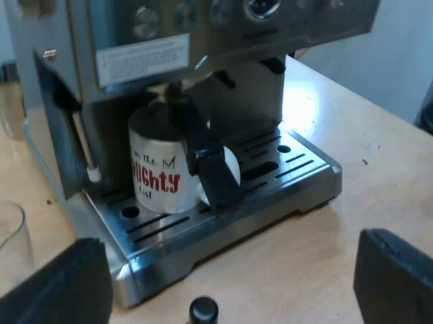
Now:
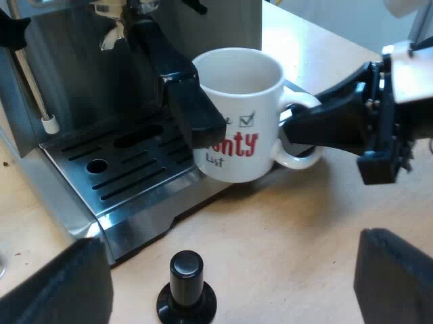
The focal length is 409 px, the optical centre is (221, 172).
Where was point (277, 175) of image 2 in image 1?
[291, 226]
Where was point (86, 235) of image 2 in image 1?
[118, 275]
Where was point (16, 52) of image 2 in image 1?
[73, 115]
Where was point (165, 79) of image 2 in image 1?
[197, 156]
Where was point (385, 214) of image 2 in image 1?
hidden
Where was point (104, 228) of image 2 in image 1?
[133, 269]
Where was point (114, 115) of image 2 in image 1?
hidden
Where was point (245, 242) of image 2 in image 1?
[257, 289]
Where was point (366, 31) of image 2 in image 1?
[387, 83]
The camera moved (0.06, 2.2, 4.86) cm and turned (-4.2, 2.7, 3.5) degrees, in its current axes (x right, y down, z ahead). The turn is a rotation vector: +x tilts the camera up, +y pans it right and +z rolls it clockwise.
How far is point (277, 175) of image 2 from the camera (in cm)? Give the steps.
In image 1: (291, 226)
Lens distortion: small
Corrected for the turn = (291, 226) rotated by (4.2, -2.7, -3.5) degrees = (273, 192)
Shift in y = 192 - 175 = 17 px
Pixels from centre = 192 - 172 = 20 px
Depth = (focal length * move down - pixels from centre * move ahead) / shift = (409 * 2.2 - 20 * 4.86) / 17 = (899.8 - 97.2) / 17 = 802.6 / 17 = 47.2 cm
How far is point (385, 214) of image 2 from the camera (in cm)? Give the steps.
In image 1: hidden, so can't triangulate
Estimated depth ≈ 43.3 cm
